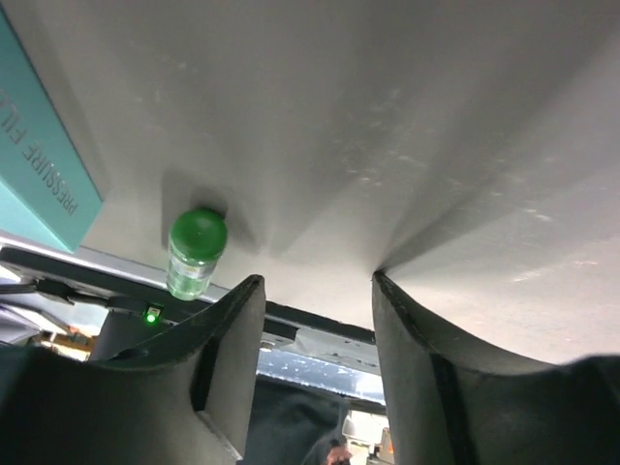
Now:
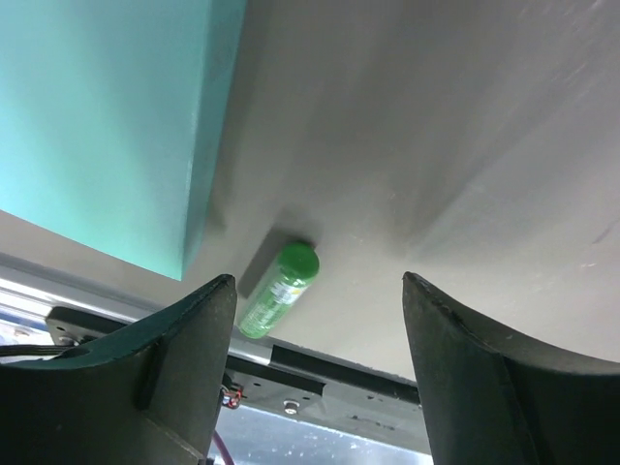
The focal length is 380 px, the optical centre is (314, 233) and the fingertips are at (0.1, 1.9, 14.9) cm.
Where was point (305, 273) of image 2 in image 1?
[207, 250]
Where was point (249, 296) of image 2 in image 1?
[166, 253]
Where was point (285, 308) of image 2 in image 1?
[198, 281]
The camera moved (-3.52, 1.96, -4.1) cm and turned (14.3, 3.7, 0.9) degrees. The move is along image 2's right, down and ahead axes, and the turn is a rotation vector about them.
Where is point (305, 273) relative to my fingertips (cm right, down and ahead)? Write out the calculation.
Match in image 1: (207, 250)
Lens distortion: small
Corrected for the turn = (207, 250) rotated by (-14.3, -3.7, -0.9) degrees = (175, 352)
Disparity in x = 175 − 305 = -130 px
Pixels from centre = 175 − 314 = -139 px
Depth = (focal length × move right − pixels from centre × move ahead) / disparity = (380 × (-3.52) − (-139) × (-4.1)) / (-130) = (-1337.6 − 569.9) / (-130) = -1907.5 / (-130) = 14.7 cm
Right of the camera = (x − centre x) × depth / focal length = (305 − 314) × 14.7 / 380 = -0.3 cm
Down from the camera = (y − centre y) × depth / focal length = (273 − 233) × 14.7 / 380 = 1.5 cm
From the fingertips = (right, down, depth) − fingertips = (-0.3, 1.5, 14.7) − (0.1, 1.9, 14.9) = (-0.4, -0.4, -0.2) cm
Would the fingertips close on that exact spot? yes
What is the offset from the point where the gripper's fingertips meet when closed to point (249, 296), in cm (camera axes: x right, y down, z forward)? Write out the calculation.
Match in image 1: (166, 253)
Lens distortion: small
Corrected for the turn = (166, 253) rotated by (-14.3, -3.7, -0.9) degrees = (130, 356)
Disparity in x = 130 − 249 = -119 px
Pixels from centre = 130 − 314 = -184 px
Depth = (focal length × move right − pixels from centre × move ahead) / disparity = (380 × (-3.52) − (-184) × (-4.1)) / (-119) = (-1337.6 − 754.4) / (-119) = -2092 / (-119) = 17.6 cm
Right of the camera = (x − centre x) × depth / focal length = (249 − 314) × 17.6 / 380 = -3.0 cm
Down from the camera = (y − centre y) × depth / focal length = (296 − 233) × 17.6 / 380 = 2.9 cm
From the fingertips = (right, down, depth) − fingertips = (-3.0, 2.9, 17.6) − (0.1, 1.9, 14.9) = (-3.1, 1.0, 2.7) cm
Would the fingertips close on that exact spot? no
